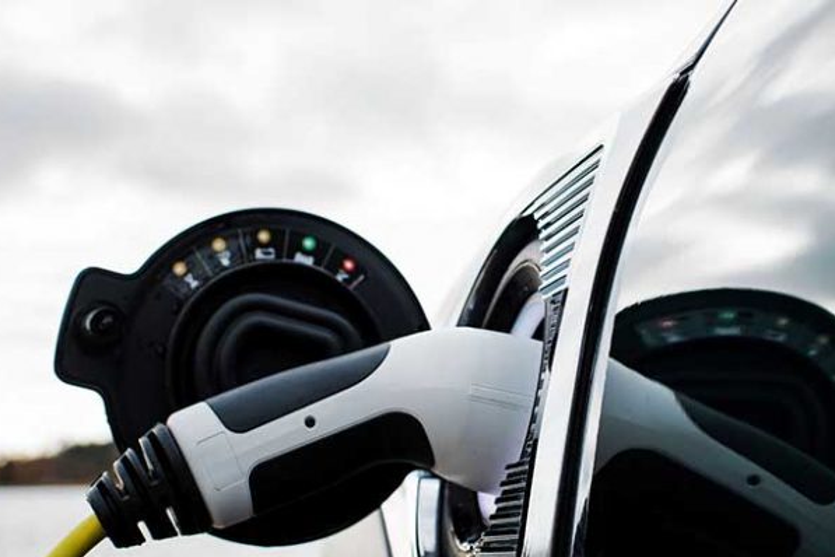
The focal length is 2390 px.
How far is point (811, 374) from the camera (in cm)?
83.4
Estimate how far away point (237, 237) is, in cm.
119.2
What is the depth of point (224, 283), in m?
1.195
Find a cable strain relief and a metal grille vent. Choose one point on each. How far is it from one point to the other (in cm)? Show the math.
Cable strain relief: at (148, 493), depth ≈ 107.5 cm
Metal grille vent: at (516, 482), depth ≈ 102.7 cm
Gap across the image ≈ 16.6 cm
Depth gap = 107.5 - 102.7 = 4.8 cm
Distance = √(gap across the image² + depth gap²) = √(16.6² + 4.8²) = 17.3 cm
